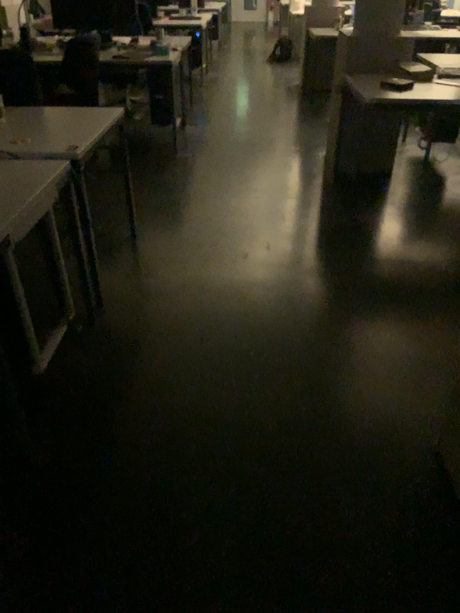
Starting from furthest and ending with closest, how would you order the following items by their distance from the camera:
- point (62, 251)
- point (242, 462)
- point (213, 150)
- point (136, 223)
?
point (213, 150) → point (136, 223) → point (62, 251) → point (242, 462)

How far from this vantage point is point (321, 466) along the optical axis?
5.45ft

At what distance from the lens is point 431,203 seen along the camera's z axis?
3488 mm

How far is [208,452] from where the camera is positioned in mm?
1707

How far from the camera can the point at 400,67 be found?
138 inches

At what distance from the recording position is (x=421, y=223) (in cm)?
324

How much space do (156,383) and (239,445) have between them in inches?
17.5

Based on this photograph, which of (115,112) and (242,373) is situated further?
(115,112)

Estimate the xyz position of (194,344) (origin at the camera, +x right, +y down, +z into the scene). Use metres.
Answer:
(-0.15, 0.19, 2.20)

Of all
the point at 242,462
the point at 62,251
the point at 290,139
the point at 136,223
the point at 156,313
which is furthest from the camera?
the point at 290,139

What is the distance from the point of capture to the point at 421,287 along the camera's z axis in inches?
102

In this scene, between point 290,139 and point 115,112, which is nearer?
point 115,112

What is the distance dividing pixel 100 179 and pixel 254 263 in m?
1.71

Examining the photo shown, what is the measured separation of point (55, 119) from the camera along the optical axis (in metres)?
2.49

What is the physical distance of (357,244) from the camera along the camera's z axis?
298cm

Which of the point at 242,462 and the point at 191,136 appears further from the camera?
the point at 191,136

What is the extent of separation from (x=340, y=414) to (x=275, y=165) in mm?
2718

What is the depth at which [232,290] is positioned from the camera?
8.43 ft

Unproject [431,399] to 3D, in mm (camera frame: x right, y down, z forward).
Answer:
(752, 372, 1922)

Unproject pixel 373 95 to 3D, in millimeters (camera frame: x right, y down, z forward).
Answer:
(852, -1201, 3041)

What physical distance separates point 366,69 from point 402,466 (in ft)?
9.42

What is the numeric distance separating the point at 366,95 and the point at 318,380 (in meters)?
1.93

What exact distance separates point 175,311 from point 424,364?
1.11m
